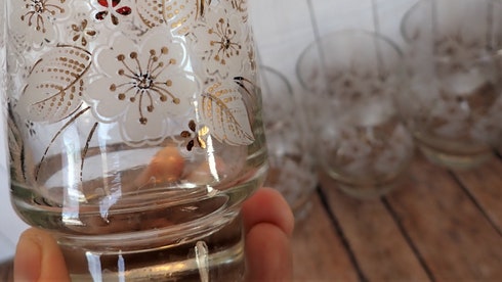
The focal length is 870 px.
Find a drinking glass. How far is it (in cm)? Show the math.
Pixel: (357, 111)
Edges: (340, 32), (373, 195)
Size in the image = √((373 - 340)² + (195 - 32)²) = 166 px
True size ≈ 10.5 cm
Distance from the camera = focal length × true size / size in the image = 870 × 10.5 / 166 = 55.0 cm
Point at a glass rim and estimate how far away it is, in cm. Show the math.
Pixel: (338, 34)
Edges: (297, 57), (386, 36)
Size in the image = √((386 - 297)² + (57 - 36)²) = 91 px
True size ≈ 5.7 cm
Distance from the camera = focal length × true size / size in the image = 870 × 5.7 / 91 = 54.5 cm
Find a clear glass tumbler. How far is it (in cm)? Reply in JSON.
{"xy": [454, 77], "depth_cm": 54.7}
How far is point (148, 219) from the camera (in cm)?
32.2
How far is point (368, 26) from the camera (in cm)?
54.9
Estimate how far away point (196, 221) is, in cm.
32.8
